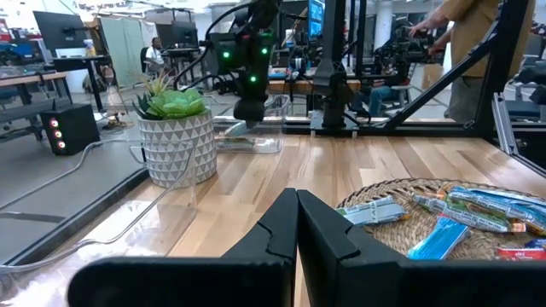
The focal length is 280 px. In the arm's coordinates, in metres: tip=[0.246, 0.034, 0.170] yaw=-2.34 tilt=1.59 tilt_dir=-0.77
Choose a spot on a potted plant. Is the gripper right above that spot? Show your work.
Potted plant: at (175, 116)
Going straight down, the gripper lands: below the image
Offset right in the image ≈ -0.180 m
Offset up in the image ≈ 0.361 m
Image right, in the arm's axes = (cos(yaw), sin(yaw)) = (cos(-2.34), sin(-2.34)) = (-0.696, -0.718)
Image up, in the arm's axes = (-sin(yaw), cos(yaw)) = (0.718, -0.696)
Move = offset right × image right + offset up × image up = -0.180 × (-0.696, -0.718) + 0.361 × (0.718, -0.696) = (0.384, -0.122) m
Target = tip + move = (0.246, 0.034) + (0.384, -0.122) = (0.630, -0.088) m
Distance to move = √(0.384² + (-0.122)²) = 0.403 m
Lined up (within 0.02 m)? 0.403 ≥ 0.02, so no
